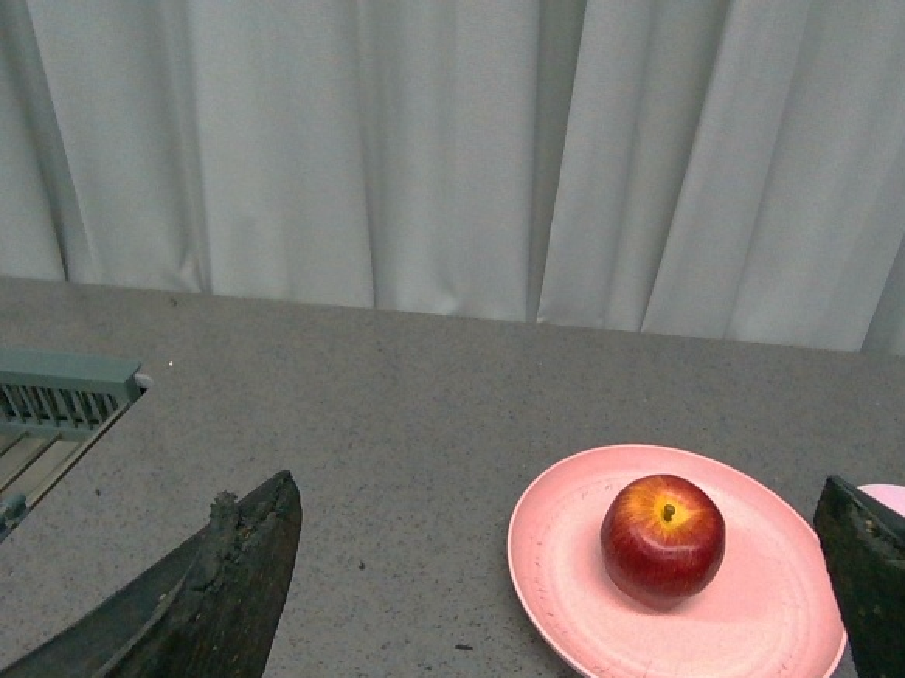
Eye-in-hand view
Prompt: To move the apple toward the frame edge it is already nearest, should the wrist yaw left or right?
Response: left

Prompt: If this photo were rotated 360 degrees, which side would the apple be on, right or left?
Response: right

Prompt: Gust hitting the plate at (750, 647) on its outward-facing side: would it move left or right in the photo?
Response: left

